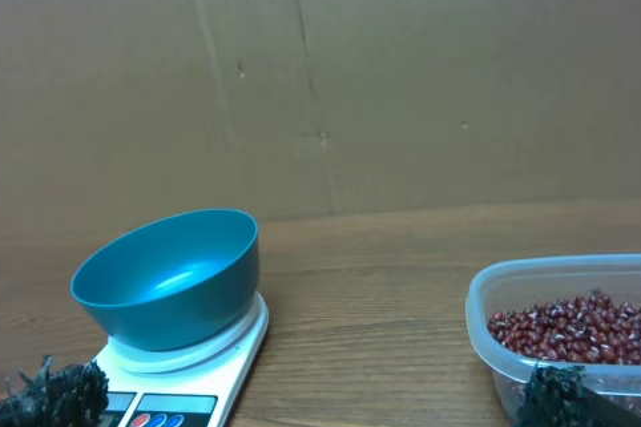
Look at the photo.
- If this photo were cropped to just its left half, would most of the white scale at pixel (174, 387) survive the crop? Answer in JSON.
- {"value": "yes"}
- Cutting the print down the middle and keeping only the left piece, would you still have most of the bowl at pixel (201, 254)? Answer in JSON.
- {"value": "yes"}
